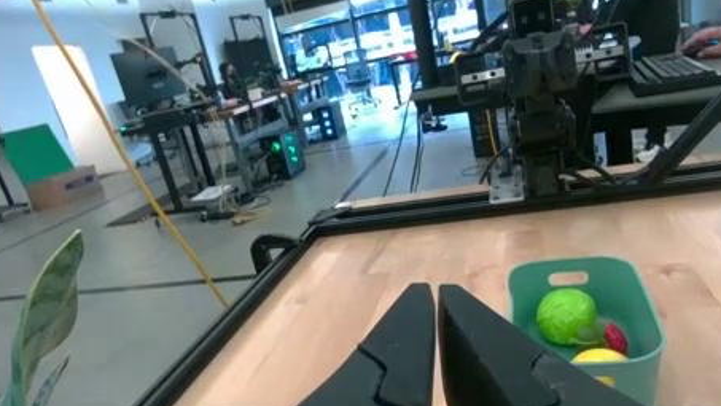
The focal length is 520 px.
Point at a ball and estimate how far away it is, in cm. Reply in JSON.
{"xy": [565, 314], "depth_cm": 40.9}
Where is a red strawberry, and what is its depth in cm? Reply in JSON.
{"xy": [615, 335], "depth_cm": 39.0}
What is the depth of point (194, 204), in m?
4.063
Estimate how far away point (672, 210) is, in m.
0.640
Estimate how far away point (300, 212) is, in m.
3.448
